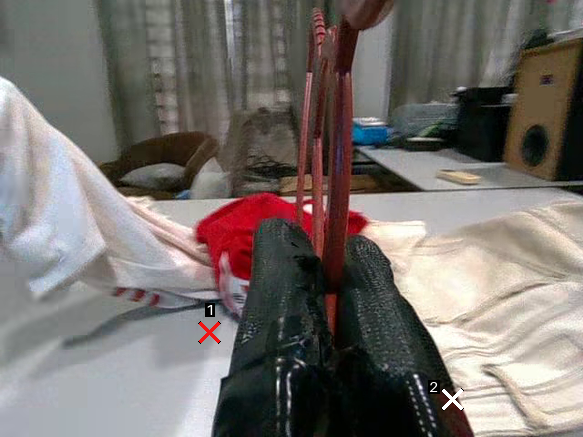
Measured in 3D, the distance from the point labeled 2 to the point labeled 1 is 36.0 centimeters.
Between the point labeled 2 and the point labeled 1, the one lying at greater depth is the point labeled 1.
